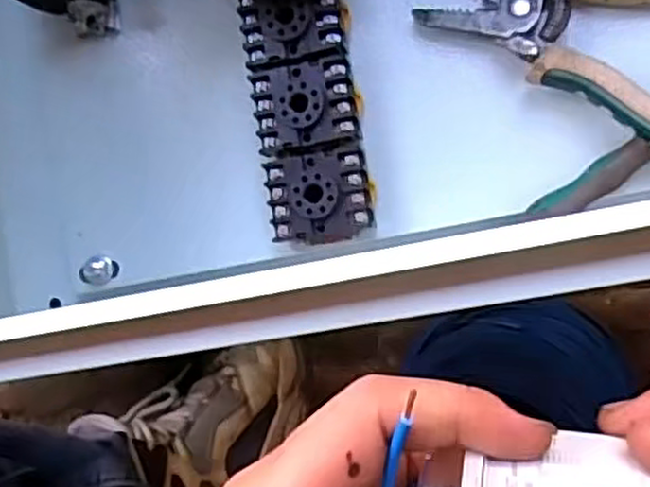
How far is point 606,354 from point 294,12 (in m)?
0.411

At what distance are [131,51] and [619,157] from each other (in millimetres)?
262

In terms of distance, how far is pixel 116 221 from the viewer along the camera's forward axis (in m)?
0.415

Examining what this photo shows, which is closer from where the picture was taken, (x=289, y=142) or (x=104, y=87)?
(x=289, y=142)

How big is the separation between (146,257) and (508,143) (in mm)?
203

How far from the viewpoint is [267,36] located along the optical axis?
37.2 cm

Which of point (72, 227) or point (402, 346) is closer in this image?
point (72, 227)

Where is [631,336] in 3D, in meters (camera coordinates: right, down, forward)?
(0.258, 0.078, 0.622)

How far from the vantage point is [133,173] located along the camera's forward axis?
16.36 inches

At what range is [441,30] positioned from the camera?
1.219ft

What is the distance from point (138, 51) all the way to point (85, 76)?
1.29 inches

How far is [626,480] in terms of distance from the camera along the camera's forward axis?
17.9 centimetres

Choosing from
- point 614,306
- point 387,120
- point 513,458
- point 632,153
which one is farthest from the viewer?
point 614,306

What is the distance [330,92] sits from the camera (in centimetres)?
36.7

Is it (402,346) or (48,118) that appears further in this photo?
(402,346)

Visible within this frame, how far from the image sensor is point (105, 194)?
0.417 m

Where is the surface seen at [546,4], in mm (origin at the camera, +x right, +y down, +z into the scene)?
(105, -114, 354)

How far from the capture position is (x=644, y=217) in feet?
0.620

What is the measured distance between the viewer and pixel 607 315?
2.062 ft

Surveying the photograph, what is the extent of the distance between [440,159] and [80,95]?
0.202 m

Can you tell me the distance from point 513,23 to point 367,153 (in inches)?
3.71

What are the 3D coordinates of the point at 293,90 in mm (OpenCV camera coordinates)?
(-15, -76, 367)

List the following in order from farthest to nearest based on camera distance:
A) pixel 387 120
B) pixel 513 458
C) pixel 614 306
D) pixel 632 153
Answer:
1. pixel 614 306
2. pixel 387 120
3. pixel 632 153
4. pixel 513 458
